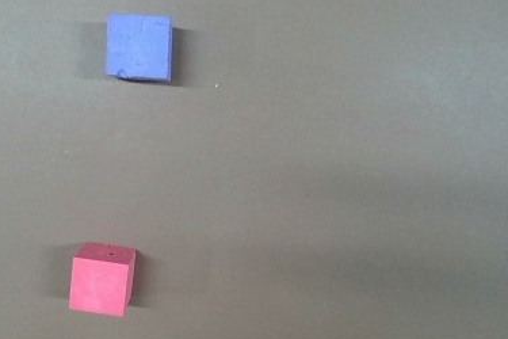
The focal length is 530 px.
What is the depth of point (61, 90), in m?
0.58
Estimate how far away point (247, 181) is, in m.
0.59
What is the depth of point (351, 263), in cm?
60.5
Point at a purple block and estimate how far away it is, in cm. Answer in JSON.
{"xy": [138, 38], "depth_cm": 51.0}
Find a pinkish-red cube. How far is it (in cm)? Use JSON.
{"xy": [103, 269], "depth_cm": 55.2}
